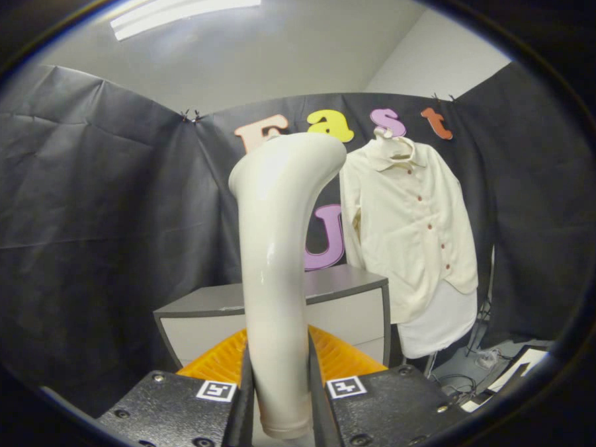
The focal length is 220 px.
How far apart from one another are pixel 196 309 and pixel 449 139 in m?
1.547

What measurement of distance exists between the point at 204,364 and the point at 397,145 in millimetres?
791

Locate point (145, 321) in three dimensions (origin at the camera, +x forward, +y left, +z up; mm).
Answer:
(478, 467, -343)

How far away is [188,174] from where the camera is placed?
32.20 inches

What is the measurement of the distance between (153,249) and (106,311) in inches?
11.32

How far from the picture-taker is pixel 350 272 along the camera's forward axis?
551 mm

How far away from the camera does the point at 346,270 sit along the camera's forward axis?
0.592 m

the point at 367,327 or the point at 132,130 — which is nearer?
the point at 367,327

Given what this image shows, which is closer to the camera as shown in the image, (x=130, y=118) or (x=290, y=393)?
(x=290, y=393)

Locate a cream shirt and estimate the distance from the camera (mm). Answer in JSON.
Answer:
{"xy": [409, 220], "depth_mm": 567}

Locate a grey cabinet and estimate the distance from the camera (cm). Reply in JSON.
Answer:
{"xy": [346, 306], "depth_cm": 39.0}

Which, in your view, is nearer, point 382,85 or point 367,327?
point 367,327

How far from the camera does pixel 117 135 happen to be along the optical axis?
0.476 meters

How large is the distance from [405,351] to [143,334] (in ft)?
2.613

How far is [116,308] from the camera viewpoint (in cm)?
40.4

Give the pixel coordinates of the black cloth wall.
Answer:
(85, 220)

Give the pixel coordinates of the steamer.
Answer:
[277, 253]

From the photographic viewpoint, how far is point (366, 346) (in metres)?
0.379

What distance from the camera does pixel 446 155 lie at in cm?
98.7

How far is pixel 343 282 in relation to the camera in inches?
18.29

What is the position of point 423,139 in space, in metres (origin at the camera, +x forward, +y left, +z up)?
(1.002, -0.725, 0.555)
